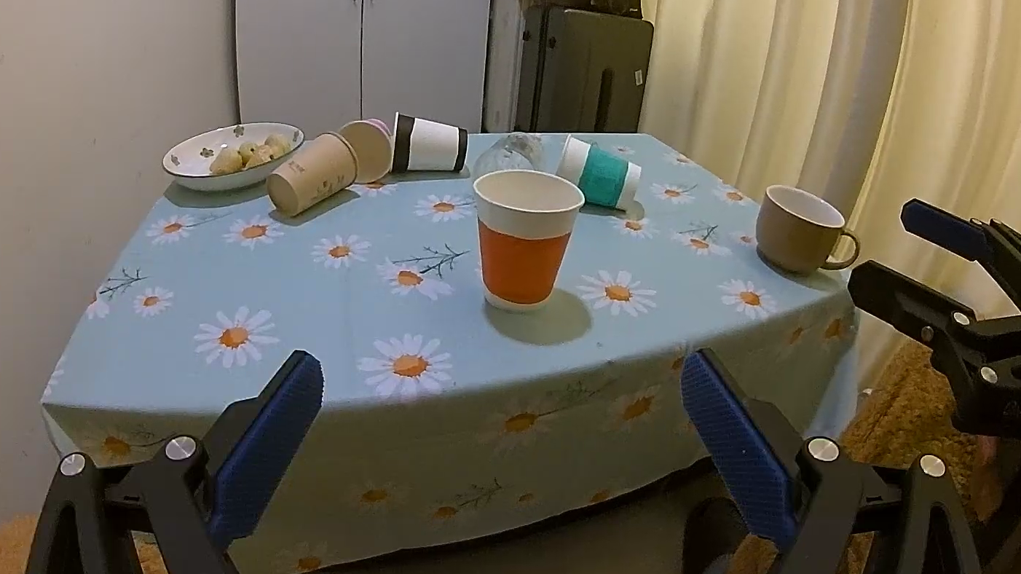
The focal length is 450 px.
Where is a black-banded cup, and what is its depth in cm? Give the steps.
Location: (428, 142)
Edges: (394, 144), (466, 146)
Apparent size = sqrt((466 - 394)^2 + (146 - 144)^2) = 72 px
Actual size: about 8.8 cm
Depth = focal length * actual size / apparent size = 450 * 8.8 / 72 = 55.0 cm
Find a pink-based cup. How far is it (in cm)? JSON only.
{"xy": [368, 149], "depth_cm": 50.2}
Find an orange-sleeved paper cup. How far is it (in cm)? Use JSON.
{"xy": [526, 240], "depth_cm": 30.0}
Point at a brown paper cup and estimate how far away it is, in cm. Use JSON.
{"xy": [314, 184], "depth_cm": 42.9}
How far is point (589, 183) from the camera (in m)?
0.487
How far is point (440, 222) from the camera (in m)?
0.453
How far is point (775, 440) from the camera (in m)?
0.069
